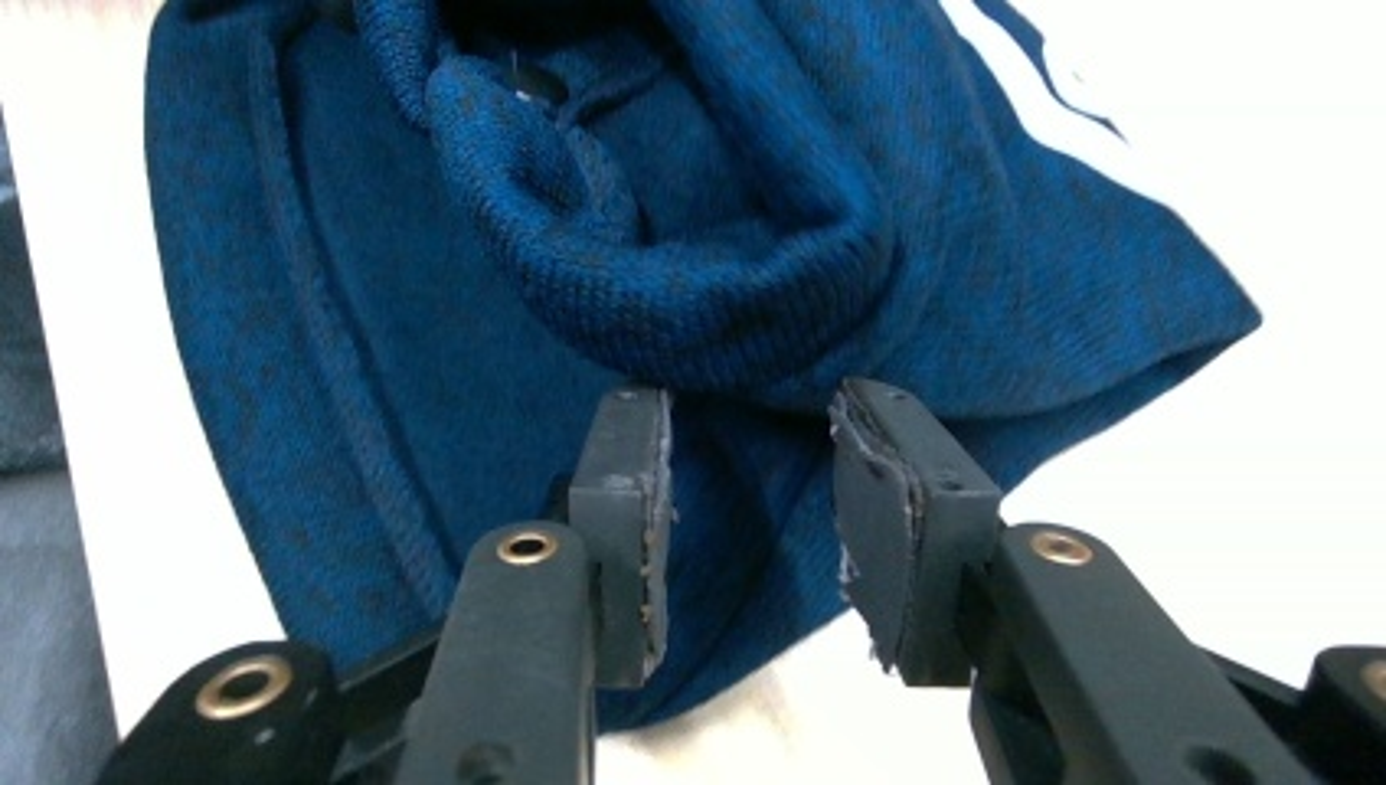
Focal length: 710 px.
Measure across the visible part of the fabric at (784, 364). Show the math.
Real span ≈ 20.8 cm
Opposite edges: (187, 364), (1201, 364)
Span in pixels = 1201 - 187 = 1014 px
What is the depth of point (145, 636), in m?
0.14
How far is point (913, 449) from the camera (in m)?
0.08
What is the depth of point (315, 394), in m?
0.15
